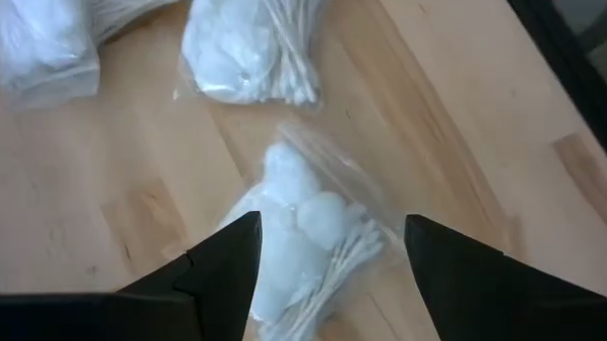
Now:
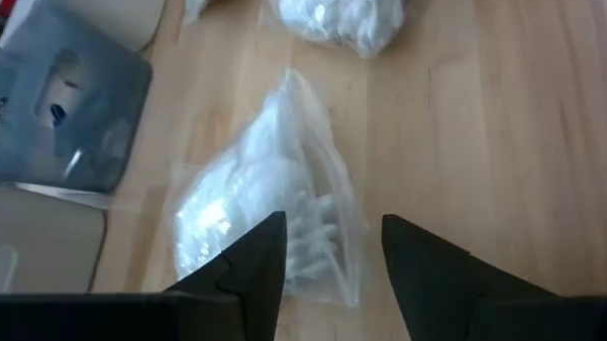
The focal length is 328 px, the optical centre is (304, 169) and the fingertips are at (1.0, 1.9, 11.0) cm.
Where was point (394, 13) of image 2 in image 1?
[314, 80]
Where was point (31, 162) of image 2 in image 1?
out of view
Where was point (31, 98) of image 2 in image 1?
out of view
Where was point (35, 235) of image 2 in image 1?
out of view
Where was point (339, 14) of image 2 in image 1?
[274, 83]
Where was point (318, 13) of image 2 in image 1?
[251, 83]
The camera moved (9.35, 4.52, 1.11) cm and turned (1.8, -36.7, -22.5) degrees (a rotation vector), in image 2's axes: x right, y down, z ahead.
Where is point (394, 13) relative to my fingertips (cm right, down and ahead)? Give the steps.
Match in image 1: (314, 80)
Lens distortion: small
Without the rotation = (314, 80) rotated by (-1.8, 36.7, 22.5) degrees = (605, 129)
Parallax in x = 605 - 394 = 211 px
Pixels from centre = 605 - 304 = 301 px
Depth = (focal length · move right - pixels from centre · move ahead) / parallax = (328 · 9.35 - 301 · 1.11) / 211 = (3066.8 - 334.11) / 211 = 2732.69 / 211 = 13.0 cm
Right of the camera = (x - centre x) · depth / focal length = (394 - 304) · 13.0 / 328 = 3.6 cm
Down from the camera = (y - centre y) · depth / focal length = (13 - 169) · 13.0 / 328 = -6.2 cm
From the fingertips = (right, down, depth) - fingertips = (3.6, -6.2, 13.0) - (1.0, 1.9, 11.0) = (2.6, -8.1, 2.0) cm
Between the fingers? no
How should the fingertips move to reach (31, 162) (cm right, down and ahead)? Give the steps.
Match in image 1: out of view, so can't triangulate
Estimated depth ≈ 22.0 cm
Right of the camera ≈ -18.6 cm
Down from the camera ≈ -0.4 cm
From the fingertips = (right, down, depth) - fingertips = (-18.6, -0.4, 22.0) - (1.0, 1.9, 11.0) = (-19.6, -2.3, 11.0) cm
Between the fingers? no
